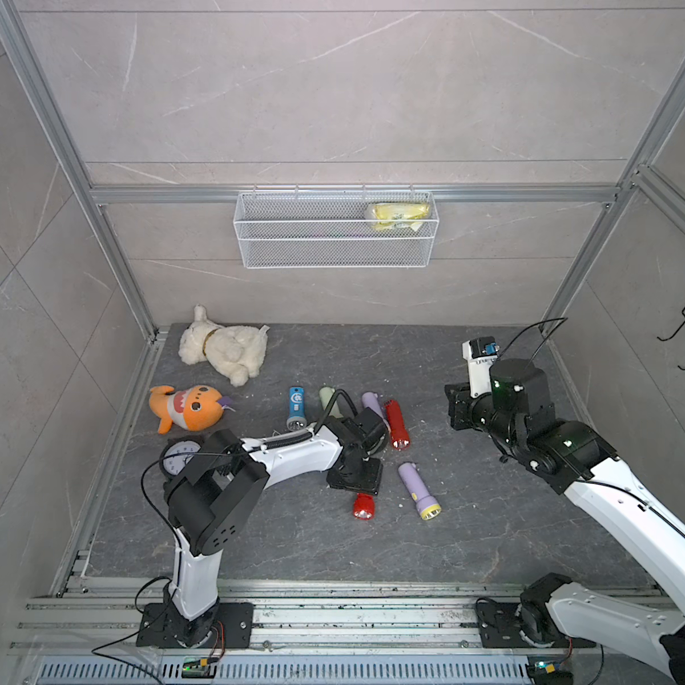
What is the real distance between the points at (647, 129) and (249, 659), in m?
1.27
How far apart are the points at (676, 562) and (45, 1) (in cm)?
118.1
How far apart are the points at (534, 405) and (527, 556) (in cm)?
47.0
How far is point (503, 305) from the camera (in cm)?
120.8
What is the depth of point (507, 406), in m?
0.55
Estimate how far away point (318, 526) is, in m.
0.87
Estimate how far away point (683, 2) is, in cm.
70.1
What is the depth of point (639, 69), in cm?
77.1
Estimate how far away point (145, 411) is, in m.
1.05
